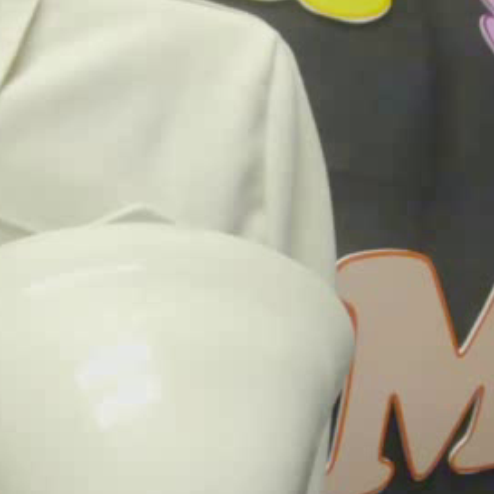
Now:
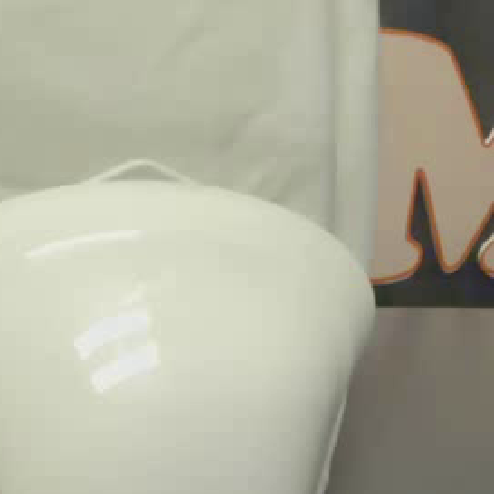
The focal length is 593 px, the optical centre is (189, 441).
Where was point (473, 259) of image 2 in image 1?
[444, 462]
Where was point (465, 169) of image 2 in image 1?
[439, 384]
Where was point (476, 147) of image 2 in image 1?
[450, 358]
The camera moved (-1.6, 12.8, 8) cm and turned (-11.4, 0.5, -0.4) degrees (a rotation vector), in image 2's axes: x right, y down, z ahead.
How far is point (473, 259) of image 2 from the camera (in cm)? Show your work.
In image 1: (444, 462)
Lens distortion: too large to triangulate
Estimated depth ≈ 57.2 cm
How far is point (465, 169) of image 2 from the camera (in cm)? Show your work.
In image 1: (439, 384)
Lens distortion: too large to triangulate
Estimated depth ≈ 49.8 cm
